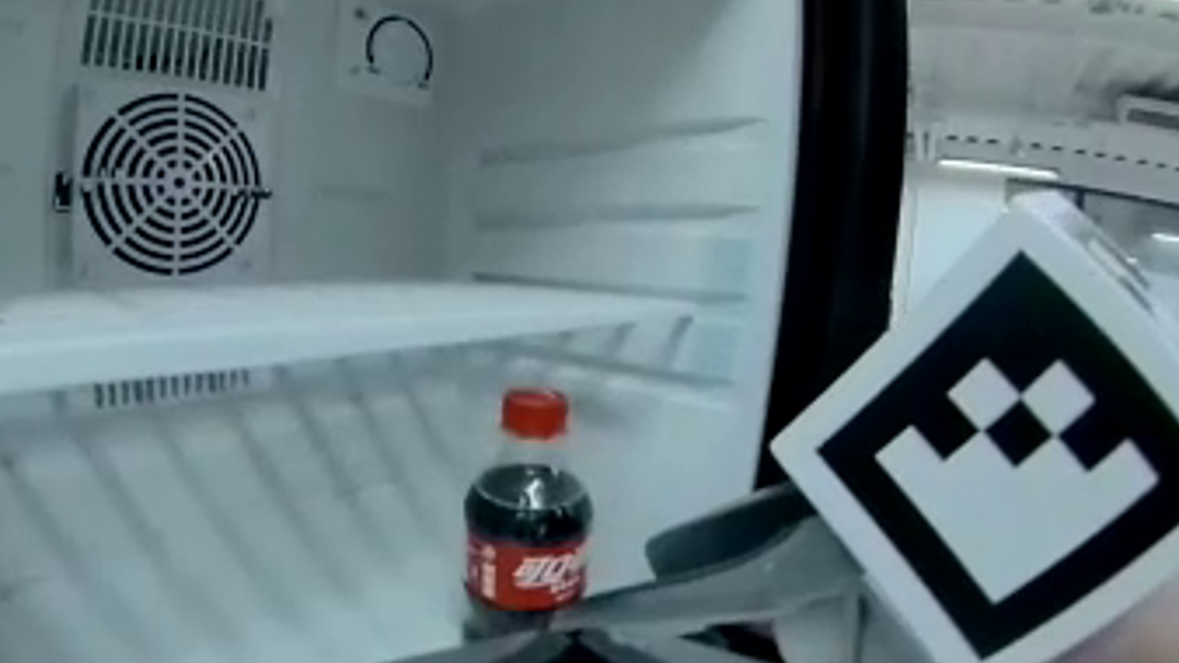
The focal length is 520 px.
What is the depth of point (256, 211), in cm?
22.5
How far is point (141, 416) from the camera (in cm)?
20.8
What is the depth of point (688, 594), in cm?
14.7
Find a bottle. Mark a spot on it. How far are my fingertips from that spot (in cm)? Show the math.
Where the fingertips would meet: pixel (594, 620), depth ≈ 11.0 cm
Bottle: pixel (528, 539), depth ≈ 22.2 cm
Ahead = object depth - fingertip depth = 22.2 - 11.0 = 11.2 cm
Right of the fingertips ≈ -2.1 cm
Down from the fingertips ≈ 1.6 cm
Total distance = √(ahead² + right² + down²) = √(11.2² + (-2.1)² + 1.6²) = 11.5 cm
